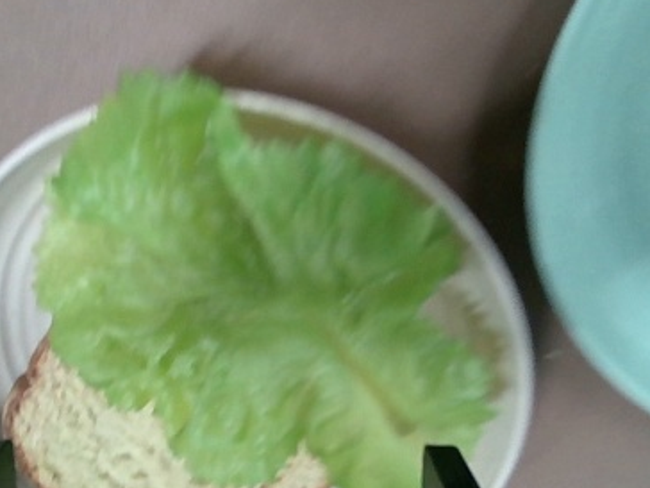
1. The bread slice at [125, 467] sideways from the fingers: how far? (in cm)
It's 4.0 centimetres to the left.
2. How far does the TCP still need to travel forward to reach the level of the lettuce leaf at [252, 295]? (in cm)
About 3.7 centimetres, forward only.
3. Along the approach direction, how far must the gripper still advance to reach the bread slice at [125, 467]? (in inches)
2.8 inches.
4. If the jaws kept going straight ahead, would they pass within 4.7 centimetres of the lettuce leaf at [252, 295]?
Yes
